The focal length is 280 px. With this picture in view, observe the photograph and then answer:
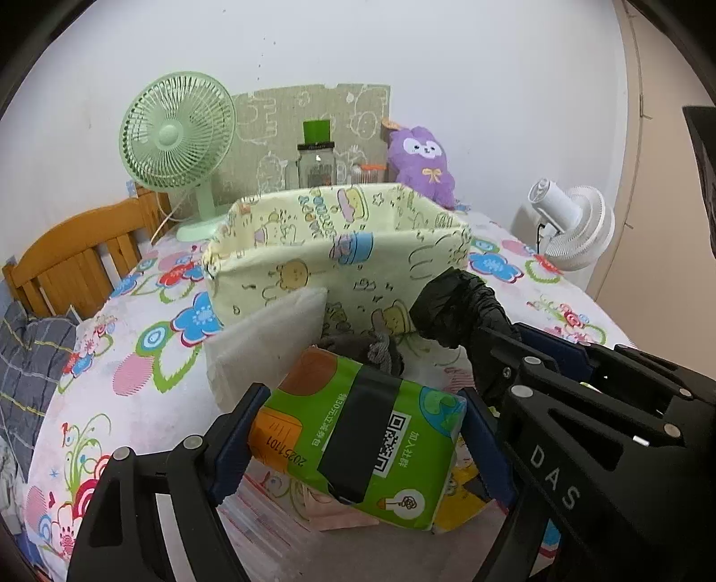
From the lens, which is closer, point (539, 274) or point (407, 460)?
point (407, 460)

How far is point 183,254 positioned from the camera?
0.400m

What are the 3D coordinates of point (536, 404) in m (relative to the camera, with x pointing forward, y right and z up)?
(0.061, 0.047, -0.025)

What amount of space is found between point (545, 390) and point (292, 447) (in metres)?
0.086

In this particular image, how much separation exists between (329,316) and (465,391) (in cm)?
12.5

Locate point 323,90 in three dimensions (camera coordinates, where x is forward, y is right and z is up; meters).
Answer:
(0.467, -0.084, 0.502)

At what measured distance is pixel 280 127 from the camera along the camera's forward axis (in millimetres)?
504

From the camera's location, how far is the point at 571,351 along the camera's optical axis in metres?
0.101

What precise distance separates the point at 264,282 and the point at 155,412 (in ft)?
0.485

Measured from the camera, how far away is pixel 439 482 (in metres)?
0.075

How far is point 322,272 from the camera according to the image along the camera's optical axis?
179mm

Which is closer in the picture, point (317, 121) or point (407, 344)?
point (407, 344)

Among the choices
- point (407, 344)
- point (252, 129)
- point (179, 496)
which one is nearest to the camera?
point (179, 496)

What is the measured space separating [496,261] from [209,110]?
49.3 centimetres

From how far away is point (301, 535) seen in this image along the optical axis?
4.47 inches

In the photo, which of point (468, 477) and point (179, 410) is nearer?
point (468, 477)

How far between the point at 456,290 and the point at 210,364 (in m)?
0.143

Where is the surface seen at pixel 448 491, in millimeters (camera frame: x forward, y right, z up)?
(113, 44, -90)

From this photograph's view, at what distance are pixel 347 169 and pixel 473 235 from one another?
0.355 meters

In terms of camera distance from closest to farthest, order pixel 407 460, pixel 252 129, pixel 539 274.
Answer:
pixel 407 460 < pixel 539 274 < pixel 252 129

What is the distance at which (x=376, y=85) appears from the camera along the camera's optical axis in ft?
1.571

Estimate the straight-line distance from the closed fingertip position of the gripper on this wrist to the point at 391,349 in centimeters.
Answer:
5.3

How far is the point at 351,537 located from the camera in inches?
4.52

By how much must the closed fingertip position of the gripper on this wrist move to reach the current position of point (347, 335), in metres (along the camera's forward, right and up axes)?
(0.040, -0.009, 0.020)

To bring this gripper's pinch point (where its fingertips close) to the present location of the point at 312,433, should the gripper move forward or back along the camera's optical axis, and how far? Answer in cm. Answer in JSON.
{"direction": "back", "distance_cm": 4.2}

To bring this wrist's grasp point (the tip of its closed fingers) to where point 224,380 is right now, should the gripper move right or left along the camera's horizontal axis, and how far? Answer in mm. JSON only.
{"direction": "left", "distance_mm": 70}

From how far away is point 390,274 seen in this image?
192 millimetres
